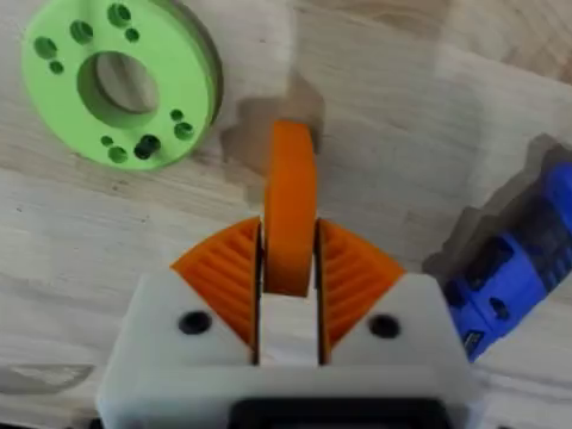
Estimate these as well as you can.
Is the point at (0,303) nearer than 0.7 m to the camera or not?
yep

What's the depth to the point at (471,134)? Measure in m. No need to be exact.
0.23

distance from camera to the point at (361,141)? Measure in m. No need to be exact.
0.24

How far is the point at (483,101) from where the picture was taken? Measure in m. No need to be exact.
0.22

